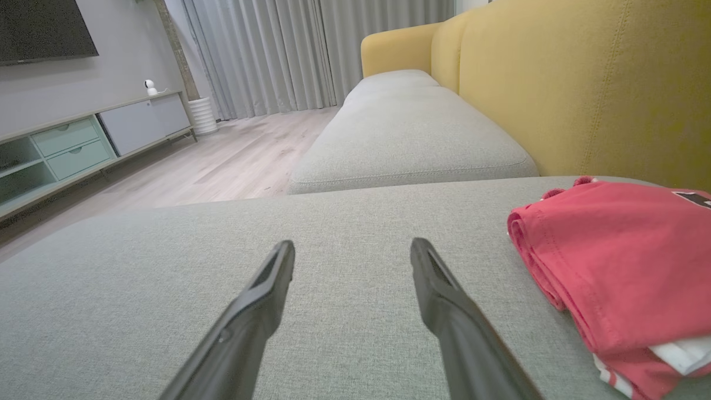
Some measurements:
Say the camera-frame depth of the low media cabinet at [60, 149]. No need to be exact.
Approx. 171 centimeters

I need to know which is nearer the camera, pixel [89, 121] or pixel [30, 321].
Pixel [30, 321]

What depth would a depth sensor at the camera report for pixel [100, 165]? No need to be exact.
Approx. 196 centimeters

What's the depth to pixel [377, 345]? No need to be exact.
Approx. 20 centimeters

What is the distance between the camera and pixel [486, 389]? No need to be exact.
Approx. 6 centimeters

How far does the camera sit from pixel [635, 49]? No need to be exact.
Approx. 44 centimeters

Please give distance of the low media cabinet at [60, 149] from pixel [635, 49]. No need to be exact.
Approx. 258 centimeters

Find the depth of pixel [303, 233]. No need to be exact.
Approx. 35 centimeters

